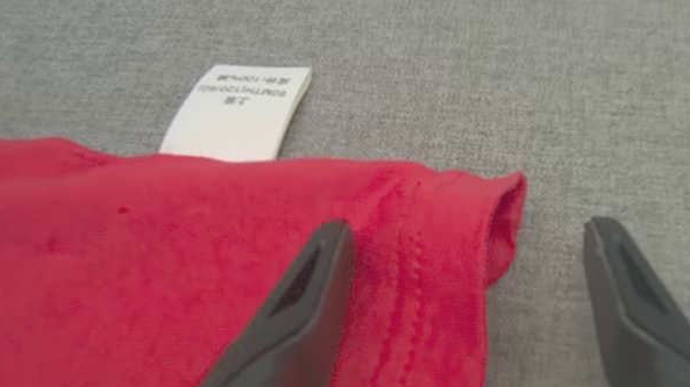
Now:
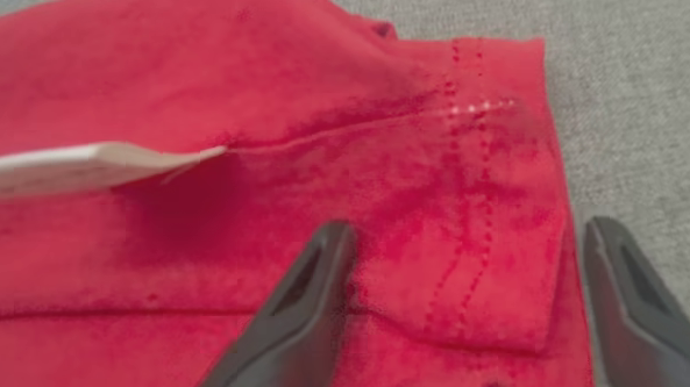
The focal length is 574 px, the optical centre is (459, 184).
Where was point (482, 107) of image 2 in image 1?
moved
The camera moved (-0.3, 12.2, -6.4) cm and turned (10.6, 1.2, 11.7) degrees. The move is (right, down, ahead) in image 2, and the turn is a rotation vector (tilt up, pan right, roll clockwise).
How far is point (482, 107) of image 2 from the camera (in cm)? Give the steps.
Same point in image 1: it moved, so can't triangulate
Depth: about 9.8 cm
